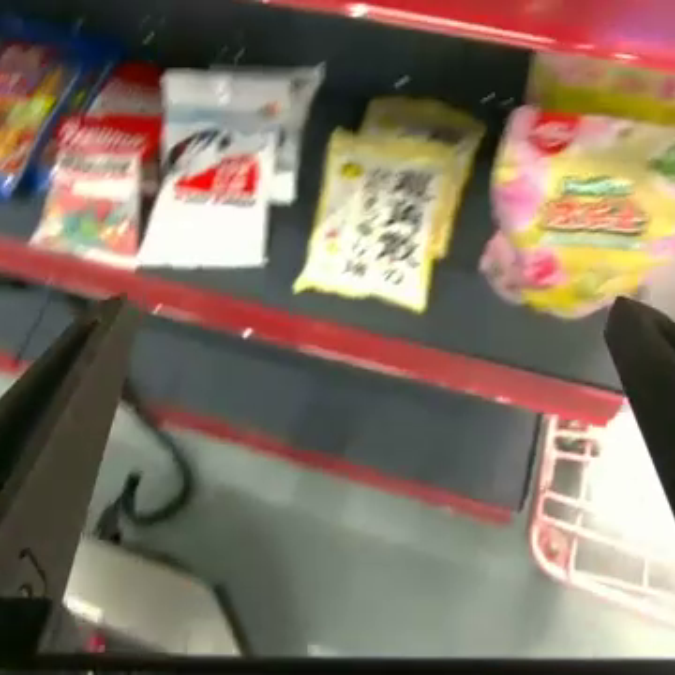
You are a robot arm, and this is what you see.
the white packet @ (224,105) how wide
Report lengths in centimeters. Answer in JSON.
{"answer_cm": 11}
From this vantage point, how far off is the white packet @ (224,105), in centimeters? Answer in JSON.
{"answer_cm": 66}
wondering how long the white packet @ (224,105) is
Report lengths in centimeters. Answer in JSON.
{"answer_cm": 21}
